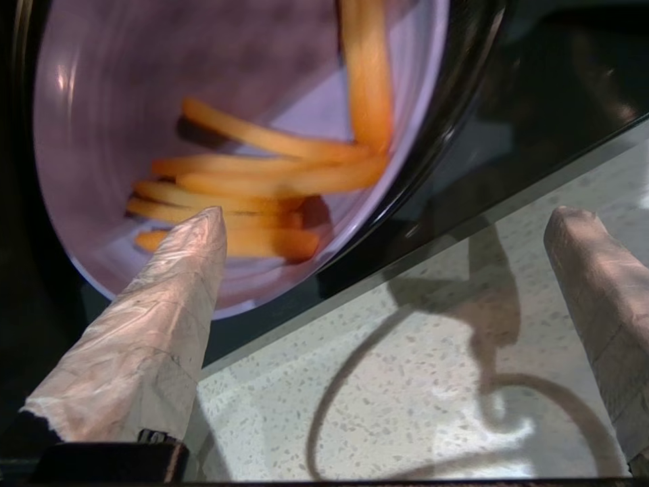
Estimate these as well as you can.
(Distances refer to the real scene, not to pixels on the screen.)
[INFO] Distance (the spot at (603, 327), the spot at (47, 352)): 25.4 cm
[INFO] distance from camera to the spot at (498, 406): 19.4 cm
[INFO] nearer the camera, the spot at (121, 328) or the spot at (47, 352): The spot at (121, 328)
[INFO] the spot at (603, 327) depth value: 9.0 cm
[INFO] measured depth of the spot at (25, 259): 24.8 cm
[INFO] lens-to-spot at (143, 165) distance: 22.4 cm
